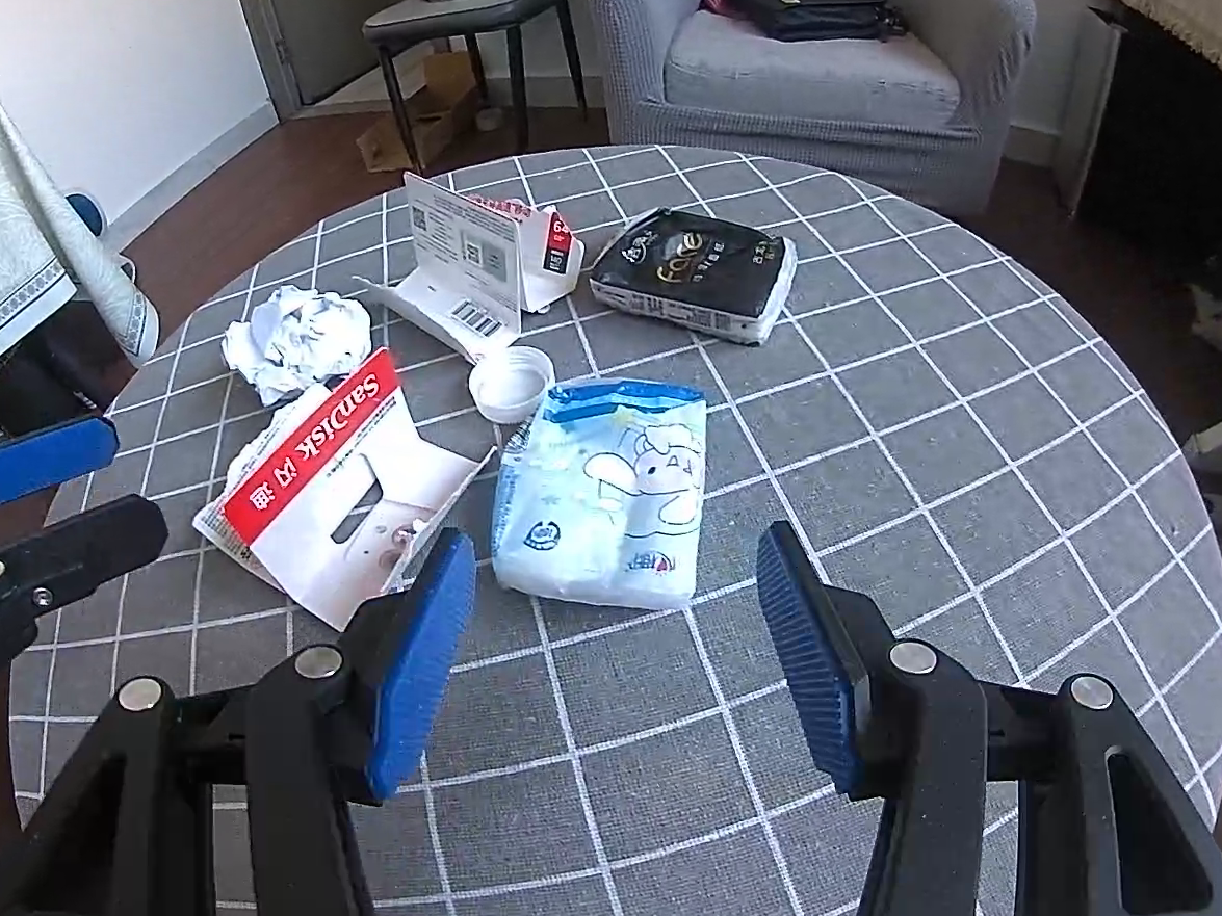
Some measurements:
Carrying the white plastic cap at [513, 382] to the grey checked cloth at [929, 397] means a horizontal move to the right in the frame.
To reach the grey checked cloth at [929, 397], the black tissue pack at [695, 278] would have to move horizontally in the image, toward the right.
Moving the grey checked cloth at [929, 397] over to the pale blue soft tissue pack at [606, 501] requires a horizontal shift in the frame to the left.
